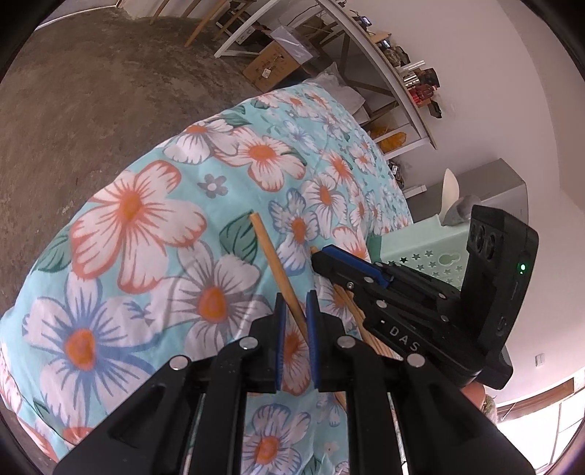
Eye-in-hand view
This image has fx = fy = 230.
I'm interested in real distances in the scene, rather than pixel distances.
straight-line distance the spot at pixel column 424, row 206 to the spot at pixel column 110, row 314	237.2 cm.
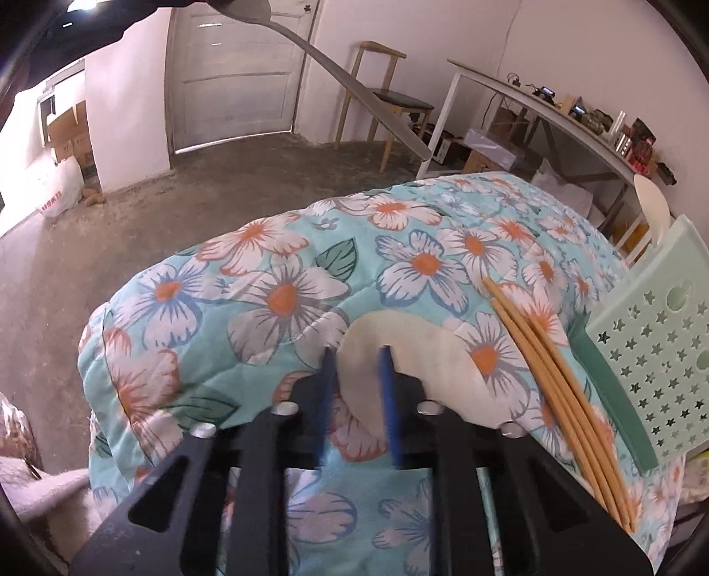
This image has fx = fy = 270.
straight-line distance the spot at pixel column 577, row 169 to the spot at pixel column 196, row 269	224.4 cm.
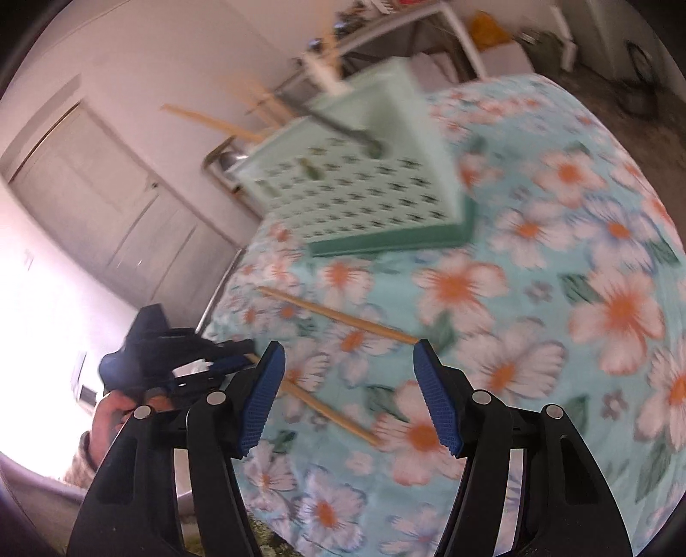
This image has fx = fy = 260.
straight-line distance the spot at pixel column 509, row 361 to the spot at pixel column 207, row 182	185.6 cm.
